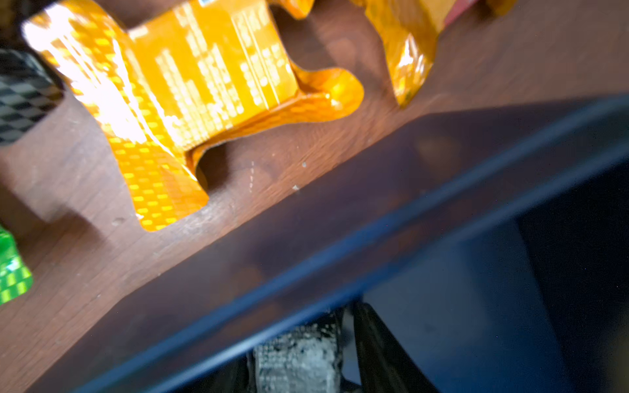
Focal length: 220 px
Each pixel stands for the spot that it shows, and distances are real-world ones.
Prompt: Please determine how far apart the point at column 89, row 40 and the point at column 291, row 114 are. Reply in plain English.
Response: Straight-line distance, the point at column 89, row 40 to the point at column 291, row 114: 5.8 cm.

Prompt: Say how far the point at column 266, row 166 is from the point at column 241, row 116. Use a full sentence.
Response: The straight-line distance between the point at column 266, row 166 and the point at column 241, row 116 is 2.4 cm.

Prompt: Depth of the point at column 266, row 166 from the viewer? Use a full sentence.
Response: The z-distance from the camera to the point at column 266, row 166 is 8.5 cm.

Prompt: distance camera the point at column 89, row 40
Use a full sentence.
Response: The picture puts the point at column 89, row 40 at a depth of 6.0 cm.

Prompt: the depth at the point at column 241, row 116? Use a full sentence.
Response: From the viewpoint of this photo, the point at column 241, row 116 is 6.5 cm away.

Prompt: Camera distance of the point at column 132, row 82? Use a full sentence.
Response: From the lens, the point at column 132, row 82 is about 6.4 cm away.

